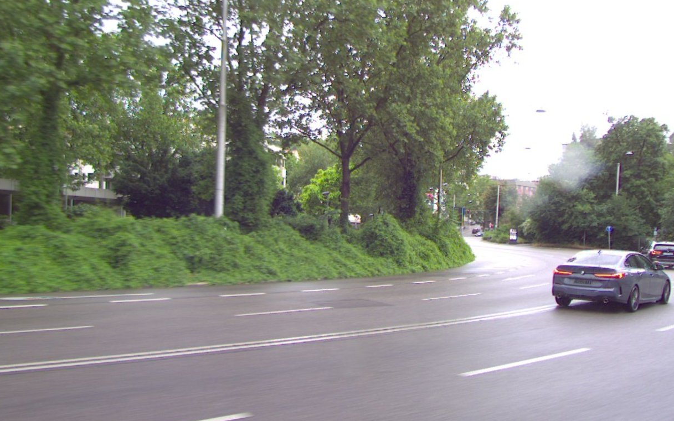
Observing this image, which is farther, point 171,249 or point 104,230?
point 171,249

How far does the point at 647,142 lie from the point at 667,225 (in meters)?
17.6

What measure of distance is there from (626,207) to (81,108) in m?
68.2

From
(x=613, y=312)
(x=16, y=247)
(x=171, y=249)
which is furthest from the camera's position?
(x=171, y=249)

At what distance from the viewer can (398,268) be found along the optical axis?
28.0 meters

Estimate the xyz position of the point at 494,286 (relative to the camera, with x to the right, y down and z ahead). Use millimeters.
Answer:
(5114, 2404, 17906)

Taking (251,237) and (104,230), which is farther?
(251,237)

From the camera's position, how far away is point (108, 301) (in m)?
12.9

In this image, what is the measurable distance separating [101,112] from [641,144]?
73.8m

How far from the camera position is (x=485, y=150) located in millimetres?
37034

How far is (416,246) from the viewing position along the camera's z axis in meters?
31.5

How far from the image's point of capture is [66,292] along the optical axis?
1427 centimetres

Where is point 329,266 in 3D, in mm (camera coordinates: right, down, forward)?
(-371, 2368, 23918)

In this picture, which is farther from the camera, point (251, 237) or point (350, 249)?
point (350, 249)

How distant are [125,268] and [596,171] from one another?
7683cm

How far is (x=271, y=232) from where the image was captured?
24.3 meters

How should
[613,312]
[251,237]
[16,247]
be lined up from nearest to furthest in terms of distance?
[613,312] → [16,247] → [251,237]

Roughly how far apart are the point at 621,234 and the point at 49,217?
7560 centimetres

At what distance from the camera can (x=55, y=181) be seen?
791 inches

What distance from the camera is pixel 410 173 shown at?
39.7 metres

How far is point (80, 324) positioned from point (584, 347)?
824 cm

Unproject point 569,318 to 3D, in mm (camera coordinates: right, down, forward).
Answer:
(5220, 2352, 12469)

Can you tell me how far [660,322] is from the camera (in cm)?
1084
